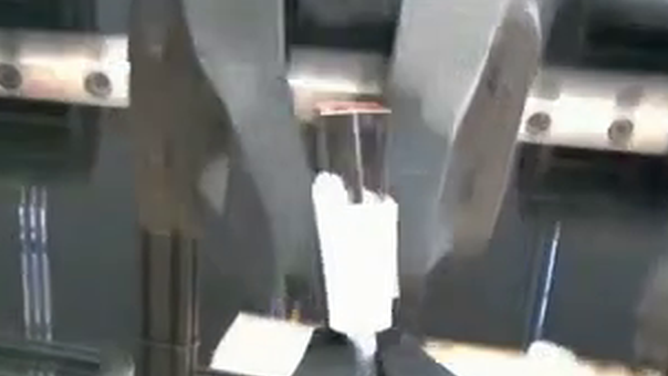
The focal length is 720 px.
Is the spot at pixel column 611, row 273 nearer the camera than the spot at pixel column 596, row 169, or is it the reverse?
the spot at pixel column 596, row 169
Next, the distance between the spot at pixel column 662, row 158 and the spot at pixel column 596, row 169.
1.6 cm
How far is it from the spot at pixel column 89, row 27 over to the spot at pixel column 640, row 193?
14.1 cm
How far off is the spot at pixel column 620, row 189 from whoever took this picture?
18.8 cm
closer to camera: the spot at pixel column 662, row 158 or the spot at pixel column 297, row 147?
the spot at pixel column 297, row 147
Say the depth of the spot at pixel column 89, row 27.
16.5 cm
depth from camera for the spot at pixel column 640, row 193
18.7 cm
